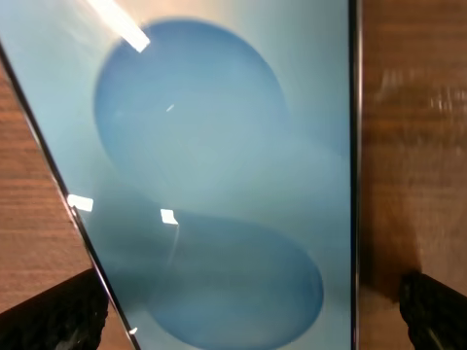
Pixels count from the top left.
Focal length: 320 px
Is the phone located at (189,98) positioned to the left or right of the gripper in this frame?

left

